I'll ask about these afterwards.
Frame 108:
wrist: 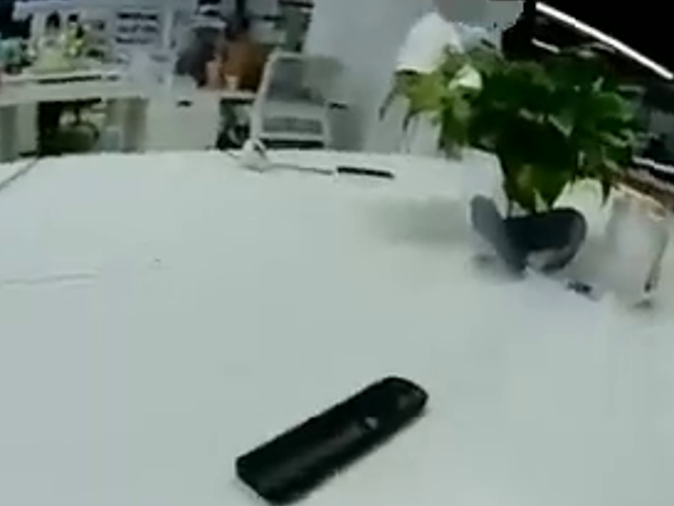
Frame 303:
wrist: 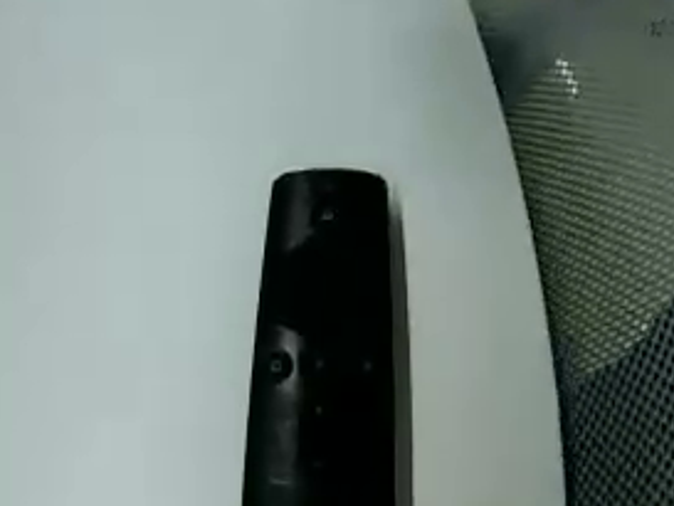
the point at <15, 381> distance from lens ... 14.4cm.
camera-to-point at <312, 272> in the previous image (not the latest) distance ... 56.7cm.
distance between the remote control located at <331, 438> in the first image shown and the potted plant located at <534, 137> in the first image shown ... 53.4cm.
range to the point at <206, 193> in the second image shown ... 18.2cm.
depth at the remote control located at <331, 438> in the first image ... 30.8cm.
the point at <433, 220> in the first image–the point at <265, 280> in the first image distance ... 38.0cm.
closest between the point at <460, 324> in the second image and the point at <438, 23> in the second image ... The point at <460, 324> in the second image.
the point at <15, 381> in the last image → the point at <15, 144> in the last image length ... 11.6cm.
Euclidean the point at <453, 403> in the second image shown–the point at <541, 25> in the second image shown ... 18.1cm.
